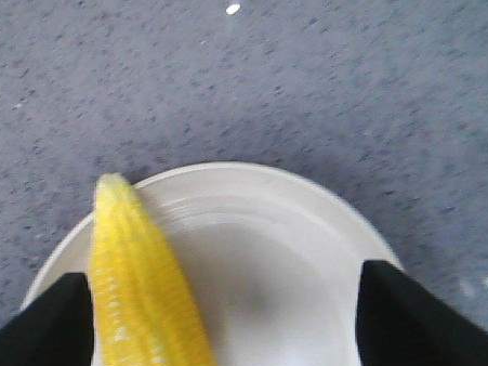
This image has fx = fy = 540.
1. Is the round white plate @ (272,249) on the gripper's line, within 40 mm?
nope
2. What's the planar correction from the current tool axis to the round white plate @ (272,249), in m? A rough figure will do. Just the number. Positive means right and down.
(0.03, 0.07)
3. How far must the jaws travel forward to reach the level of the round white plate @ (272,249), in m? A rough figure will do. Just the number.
0.14
